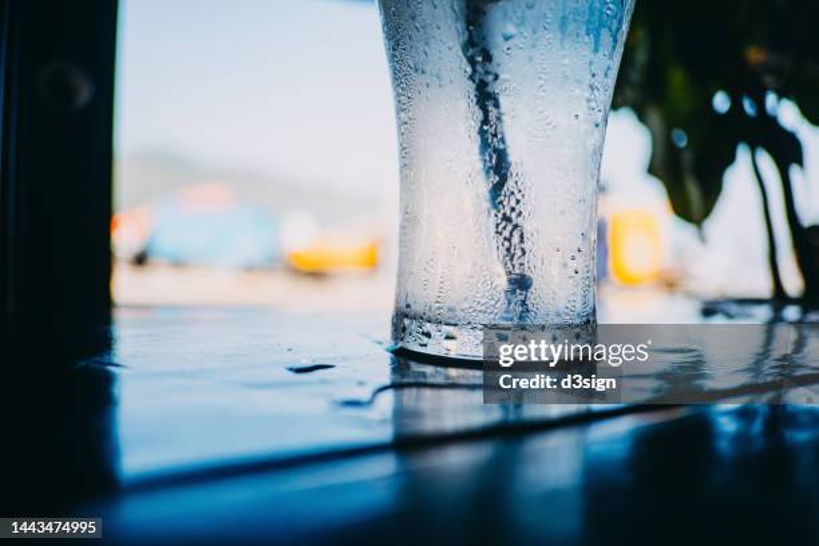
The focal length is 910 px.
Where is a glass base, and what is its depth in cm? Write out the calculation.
Pixel: (473, 336)
Endpoints: (392, 336), (596, 333)
Apparent size = √((596 − 392)² + (336 − 333)²) = 204 px
Real size ≈ 6.2 cm
Depth = focal length × real size / apparent size = 910 × 6.2 / 204 = 27.7 cm
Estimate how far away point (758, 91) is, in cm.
29.8
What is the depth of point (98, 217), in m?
0.318
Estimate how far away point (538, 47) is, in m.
0.278
